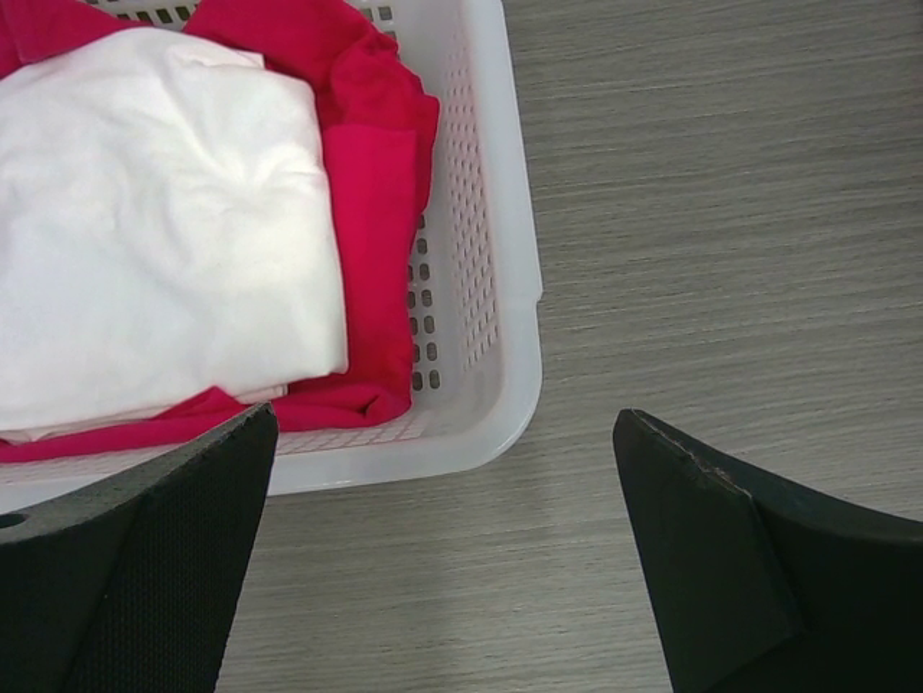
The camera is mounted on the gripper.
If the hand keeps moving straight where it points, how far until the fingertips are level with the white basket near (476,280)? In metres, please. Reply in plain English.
0.10 metres more.
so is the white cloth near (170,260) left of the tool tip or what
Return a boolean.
true
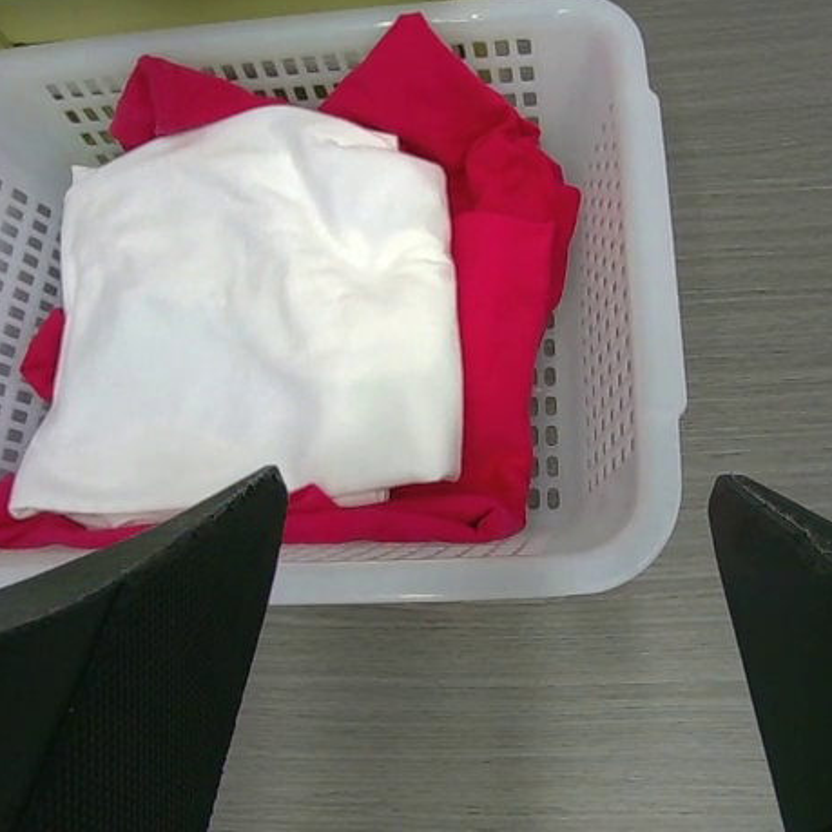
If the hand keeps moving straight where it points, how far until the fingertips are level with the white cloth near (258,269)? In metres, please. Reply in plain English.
0.18 metres more.
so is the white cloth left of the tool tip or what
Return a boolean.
true
